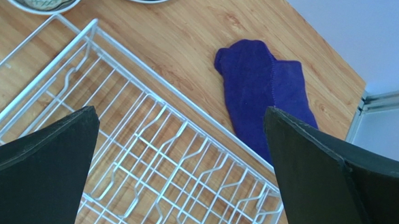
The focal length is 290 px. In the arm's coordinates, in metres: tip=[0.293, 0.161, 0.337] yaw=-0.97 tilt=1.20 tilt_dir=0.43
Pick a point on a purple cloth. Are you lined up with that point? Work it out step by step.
Purple cloth: pixel (264, 88)
Going straight down, the gripper lands at: (96, 147)
Gap right in the image ≈ 0.303 m
Gap up in the image ≈ 0.116 m
Image right, in the arm's axes = (cos(yaw), sin(yaw)) = (cos(-0.97), sin(-0.97)) = (0.565, -0.825)
Image up, in the arm's axes = (-sin(yaw), cos(yaw)) = (0.825, 0.565)
Move = gap right × image right + gap up × image up = 0.303 × (0.565, -0.825) + 0.116 × (0.825, 0.565) = (0.267, -0.184) m
New position = tip + move = (0.293, 0.161) + (0.267, -0.184) = (0.560, -0.023) m
Length of the move = √(0.267² + (-0.184)²) = 0.324 m
Lined up (within 0.02 m)? 0.324 ≥ 0.02, so no
